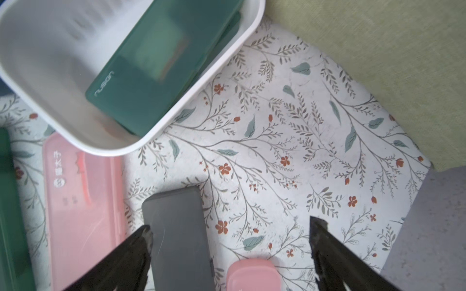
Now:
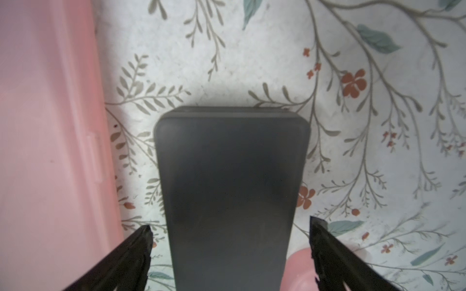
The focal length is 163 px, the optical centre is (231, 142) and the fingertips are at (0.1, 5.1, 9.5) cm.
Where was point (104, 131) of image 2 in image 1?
[122, 211]
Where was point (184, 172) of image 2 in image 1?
[154, 220]
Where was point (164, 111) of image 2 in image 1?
[146, 197]
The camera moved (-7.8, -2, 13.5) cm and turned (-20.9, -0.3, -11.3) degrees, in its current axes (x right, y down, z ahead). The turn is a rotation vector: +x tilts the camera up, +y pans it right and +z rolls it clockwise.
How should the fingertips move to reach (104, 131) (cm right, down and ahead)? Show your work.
Match in image 1: (122, 211)
Lens distortion: small
With the camera's turn undone = (122, 211) rotated by (20.9, 0.3, 11.3) degrees = (124, 127)
Shift in x = 124 - 104 = 20 px
Pixels from centre = 124 - 231 = -107 px
Depth = (focal length * move right - pixels from centre * move ahead) / shift = (163 * (-7.8) - (-107) * 13.5) / 20 = (-1271.4 - (-1444.5)) / 20 = 173.1 / 20 = 8.7 cm
Right of the camera = (x - centre x) * depth / focal length = (104 - 231) * 8.7 / 163 = -6.8 cm
Down from the camera = (y - centre y) * depth / focal length = (131 - 142) * 8.7 / 163 = -0.6 cm
From the fingertips = (right, down, depth) - fingertips = (-6.8, -0.6, 8.7) - (0.1, 5.1, 9.5) = (-6.9, -5.7, -0.8) cm
Would the fingertips close on that exact spot? no
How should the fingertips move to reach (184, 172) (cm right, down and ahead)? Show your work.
Match in image 1: (154, 220)
Lens distortion: small, but non-square pixels can throw off triangulation
Depth by eye: about 7.5 cm
Right of the camera = (x - centre x) * depth / focal length = (184 - 231) * 7.5 / 163 = -2.2 cm
Down from the camera = (y - centre y) * depth / focal length = (172 - 142) * 7.5 / 163 = 1.4 cm
From the fingertips = (right, down, depth) - fingertips = (-2.2, 1.4, 7.5) - (0.1, 5.1, 9.5) = (-2.3, -3.7, -2.0) cm
Would the fingertips close on that exact spot? no
